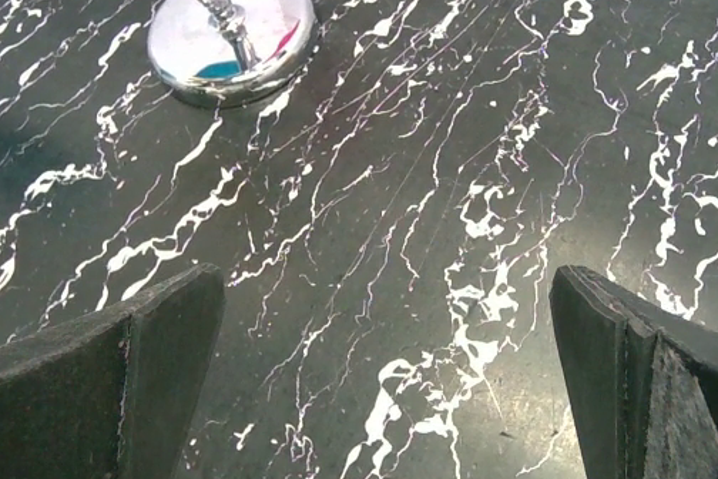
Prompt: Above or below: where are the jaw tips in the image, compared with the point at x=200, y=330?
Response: above

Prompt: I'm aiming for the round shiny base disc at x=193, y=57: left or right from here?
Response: left

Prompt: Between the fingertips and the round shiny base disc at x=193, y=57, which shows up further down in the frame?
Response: the fingertips

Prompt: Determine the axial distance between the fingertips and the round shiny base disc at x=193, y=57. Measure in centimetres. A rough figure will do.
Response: 30

